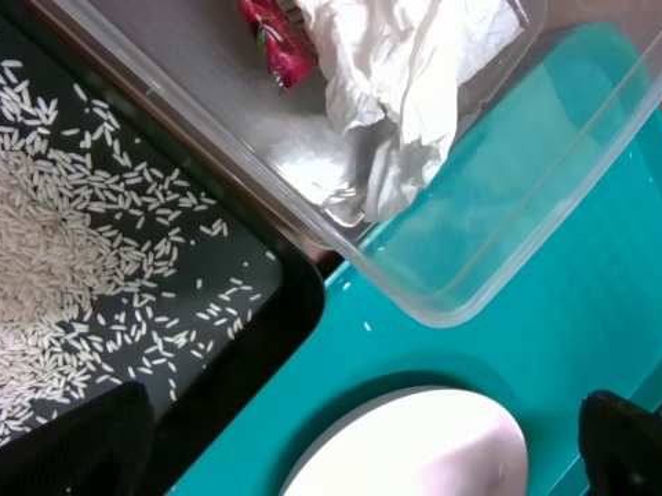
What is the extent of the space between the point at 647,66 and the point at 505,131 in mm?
96

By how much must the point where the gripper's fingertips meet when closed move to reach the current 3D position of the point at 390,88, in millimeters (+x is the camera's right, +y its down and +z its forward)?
(18, -98, 83)

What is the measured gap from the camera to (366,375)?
0.270 metres

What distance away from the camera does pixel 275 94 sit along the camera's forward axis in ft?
0.717

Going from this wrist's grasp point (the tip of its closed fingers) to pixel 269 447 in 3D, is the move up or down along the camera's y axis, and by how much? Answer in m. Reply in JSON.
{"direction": "down", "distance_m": 0.081}

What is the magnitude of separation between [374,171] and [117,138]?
116 millimetres

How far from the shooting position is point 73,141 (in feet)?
0.649

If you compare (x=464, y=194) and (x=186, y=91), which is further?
(x=464, y=194)

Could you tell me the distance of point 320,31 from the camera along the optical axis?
0.566ft

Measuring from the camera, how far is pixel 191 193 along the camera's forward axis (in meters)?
0.217

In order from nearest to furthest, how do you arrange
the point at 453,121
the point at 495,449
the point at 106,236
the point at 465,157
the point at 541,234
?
the point at 541,234, the point at 453,121, the point at 106,236, the point at 465,157, the point at 495,449

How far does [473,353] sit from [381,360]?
0.226ft

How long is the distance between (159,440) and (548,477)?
0.984 feet

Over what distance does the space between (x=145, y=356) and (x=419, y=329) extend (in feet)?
0.505

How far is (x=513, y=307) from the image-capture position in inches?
11.64

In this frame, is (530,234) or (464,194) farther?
(464,194)

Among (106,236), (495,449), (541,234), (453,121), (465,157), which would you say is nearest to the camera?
(541,234)

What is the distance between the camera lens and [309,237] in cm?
23.9

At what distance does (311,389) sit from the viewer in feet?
0.852

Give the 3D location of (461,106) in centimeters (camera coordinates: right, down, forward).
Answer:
(7.2, -7.7, 24.0)

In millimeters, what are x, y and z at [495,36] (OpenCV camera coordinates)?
(87, -112, 229)

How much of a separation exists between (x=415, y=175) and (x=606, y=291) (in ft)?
0.711

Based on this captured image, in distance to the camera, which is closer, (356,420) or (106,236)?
(106,236)

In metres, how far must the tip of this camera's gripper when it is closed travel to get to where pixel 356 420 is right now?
0.183

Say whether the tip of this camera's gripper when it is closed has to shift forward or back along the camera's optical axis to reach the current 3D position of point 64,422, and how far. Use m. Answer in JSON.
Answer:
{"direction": "back", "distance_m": 0.019}

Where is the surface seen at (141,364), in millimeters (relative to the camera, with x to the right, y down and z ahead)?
(-93, 58, 228)

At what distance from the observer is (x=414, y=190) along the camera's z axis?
209 mm
